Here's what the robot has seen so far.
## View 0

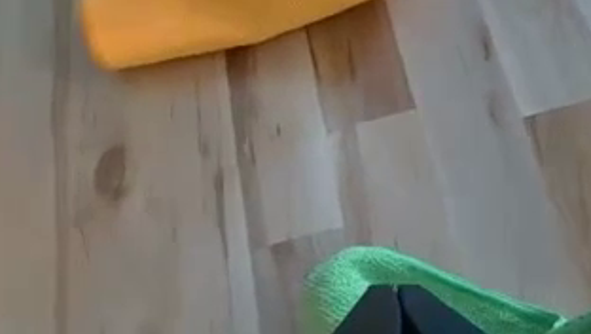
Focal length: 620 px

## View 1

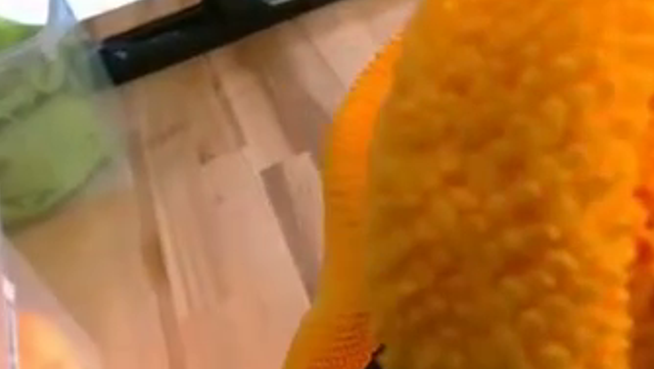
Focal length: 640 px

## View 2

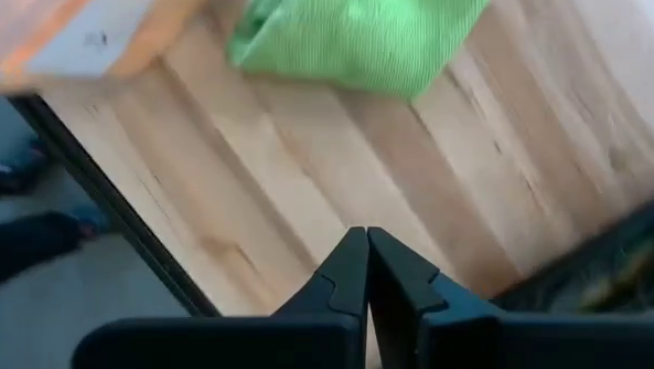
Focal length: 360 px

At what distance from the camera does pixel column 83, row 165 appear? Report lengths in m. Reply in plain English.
Somewhere near 0.281m.
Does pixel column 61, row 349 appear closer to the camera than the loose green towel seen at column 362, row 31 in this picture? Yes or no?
no
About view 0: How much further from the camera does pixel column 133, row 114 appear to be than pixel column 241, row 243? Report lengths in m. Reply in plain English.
0.051m more distance.
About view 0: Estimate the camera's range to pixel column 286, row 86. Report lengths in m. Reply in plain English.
That's 0.312m.
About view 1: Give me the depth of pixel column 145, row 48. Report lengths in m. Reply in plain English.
I'd say 0.707m.
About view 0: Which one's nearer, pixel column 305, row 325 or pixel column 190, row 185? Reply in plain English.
Pixel column 305, row 325 is closer.
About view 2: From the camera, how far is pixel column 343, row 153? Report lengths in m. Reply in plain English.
Close to 0.278m.
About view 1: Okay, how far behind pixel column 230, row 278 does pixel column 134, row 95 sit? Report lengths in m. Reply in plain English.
Pixel column 134, row 95 is 0.216m farther back.
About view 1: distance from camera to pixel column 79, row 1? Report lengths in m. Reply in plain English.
That's 0.902m.
